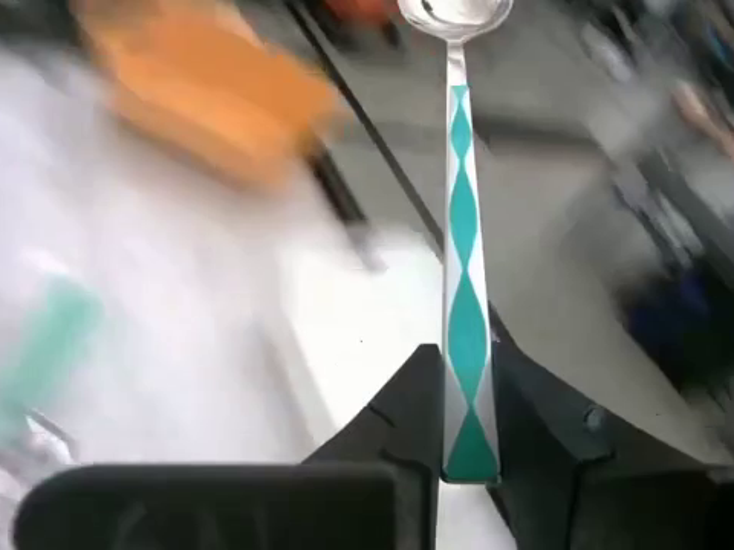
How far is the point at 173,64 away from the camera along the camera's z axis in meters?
0.53

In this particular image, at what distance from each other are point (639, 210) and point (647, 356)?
72.0cm

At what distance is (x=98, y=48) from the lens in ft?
1.41

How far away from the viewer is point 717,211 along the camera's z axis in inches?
83.08

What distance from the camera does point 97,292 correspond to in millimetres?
359

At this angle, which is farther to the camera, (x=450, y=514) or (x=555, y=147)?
(x=555, y=147)

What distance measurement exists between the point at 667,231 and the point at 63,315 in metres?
2.44

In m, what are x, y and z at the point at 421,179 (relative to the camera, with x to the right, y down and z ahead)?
(0.252, -0.437, 2.251)

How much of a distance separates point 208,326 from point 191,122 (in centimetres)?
19.6

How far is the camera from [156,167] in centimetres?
45.6

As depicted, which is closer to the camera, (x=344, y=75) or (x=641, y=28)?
(x=344, y=75)

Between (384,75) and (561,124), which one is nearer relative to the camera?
(384,75)

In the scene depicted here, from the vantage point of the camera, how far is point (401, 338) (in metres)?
0.45

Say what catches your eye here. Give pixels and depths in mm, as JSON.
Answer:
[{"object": "spoon", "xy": [456, 229], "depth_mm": 107}]

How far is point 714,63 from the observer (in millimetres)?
2931

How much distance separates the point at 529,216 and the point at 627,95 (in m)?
1.85

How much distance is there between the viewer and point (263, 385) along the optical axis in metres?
0.37

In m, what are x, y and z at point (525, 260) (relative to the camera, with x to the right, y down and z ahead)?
(0.730, -0.067, 2.219)
